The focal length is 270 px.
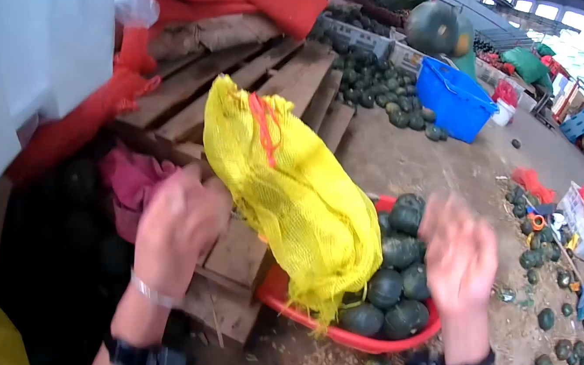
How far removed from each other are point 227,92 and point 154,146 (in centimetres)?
19.1

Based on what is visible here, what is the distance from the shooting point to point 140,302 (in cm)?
21.2

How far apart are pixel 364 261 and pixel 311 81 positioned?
23.15 inches

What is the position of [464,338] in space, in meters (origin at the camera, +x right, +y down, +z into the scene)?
(0.186, 0.177, 0.217)

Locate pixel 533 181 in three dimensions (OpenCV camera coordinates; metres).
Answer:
(1.513, 0.005, 1.192)

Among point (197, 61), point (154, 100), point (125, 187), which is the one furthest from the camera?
point (197, 61)

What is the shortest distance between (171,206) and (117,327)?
0.14 meters

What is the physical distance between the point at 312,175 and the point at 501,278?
0.97 metres

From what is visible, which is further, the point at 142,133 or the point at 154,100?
the point at 154,100

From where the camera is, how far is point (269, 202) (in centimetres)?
49.8

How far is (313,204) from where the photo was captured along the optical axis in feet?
1.65

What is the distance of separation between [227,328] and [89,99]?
0.61 meters

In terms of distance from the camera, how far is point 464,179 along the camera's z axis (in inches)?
48.17

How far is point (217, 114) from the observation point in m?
0.50

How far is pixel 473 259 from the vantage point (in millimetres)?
234

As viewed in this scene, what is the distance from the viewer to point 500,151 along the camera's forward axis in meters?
1.56

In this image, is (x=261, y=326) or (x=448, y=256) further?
(x=261, y=326)

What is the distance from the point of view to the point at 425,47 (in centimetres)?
40.0

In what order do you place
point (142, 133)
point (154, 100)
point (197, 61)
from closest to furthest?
1. point (142, 133)
2. point (154, 100)
3. point (197, 61)

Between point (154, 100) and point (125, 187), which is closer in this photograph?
point (125, 187)

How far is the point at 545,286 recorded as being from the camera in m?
0.78

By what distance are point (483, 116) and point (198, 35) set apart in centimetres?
169.0

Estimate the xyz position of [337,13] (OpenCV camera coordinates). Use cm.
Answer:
(35.4, -146.3, 197.7)
